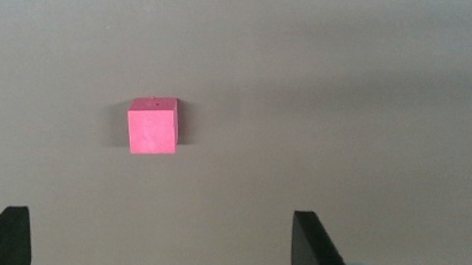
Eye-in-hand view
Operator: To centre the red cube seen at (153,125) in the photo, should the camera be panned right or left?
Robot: left
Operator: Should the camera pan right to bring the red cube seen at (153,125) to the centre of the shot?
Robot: no
